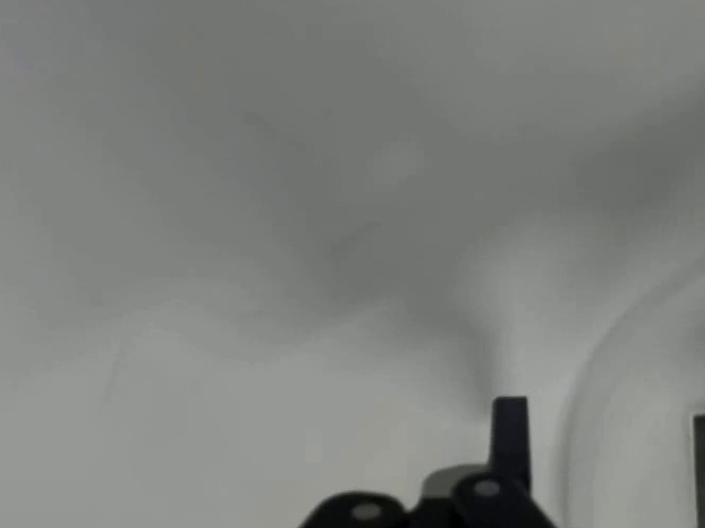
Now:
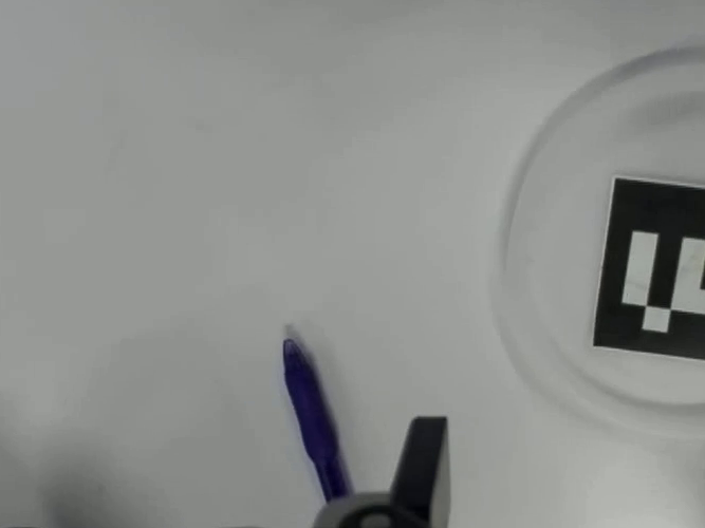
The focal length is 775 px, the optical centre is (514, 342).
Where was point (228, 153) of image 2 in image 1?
[287, 356]
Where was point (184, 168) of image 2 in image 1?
[223, 386]
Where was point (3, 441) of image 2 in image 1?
out of view
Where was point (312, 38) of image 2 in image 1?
[396, 181]
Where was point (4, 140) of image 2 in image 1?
out of view
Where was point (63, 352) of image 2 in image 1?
out of view
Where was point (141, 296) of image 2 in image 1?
out of view
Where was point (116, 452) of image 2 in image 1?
out of view
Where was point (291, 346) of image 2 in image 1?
out of view
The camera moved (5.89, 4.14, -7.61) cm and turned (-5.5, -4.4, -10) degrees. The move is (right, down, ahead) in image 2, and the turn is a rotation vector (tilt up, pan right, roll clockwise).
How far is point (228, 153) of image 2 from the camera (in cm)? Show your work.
Match in image 1: (287, 356)
Lens distortion: small
Without the rotation = (287, 356) rotated by (5.5, 4.4, 10) degrees = (357, 248)
Shift in x = 357 - 228 = 129 px
Pixels from centre = 357 - 514 = -157 px
Depth = (focal length * move right - pixels from centre * move ahead) / shift = (775 * 5.89 - (-157) * (-7.61)) / 129 = (4564.75 - 1194.77) / 129 = 3369.98 / 129 = 26.1 cm
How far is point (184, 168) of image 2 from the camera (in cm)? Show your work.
Match in image 1: (223, 386)
Lens distortion: small
Without the rotation = (223, 386) rotated by (5.5, 4.4, 10) degrees = (292, 267)
Shift in x = 292 - 184 = 108 px
Pixels from centre = 292 - 514 = -222 px
Depth = (focal length * move right - pixels from centre * move ahead) / shift = (775 * 5.89 - (-222) * (-7.61)) / 108 = (4564.75 - 1689.42) / 108 = 2875.33 / 108 = 26.6 cm
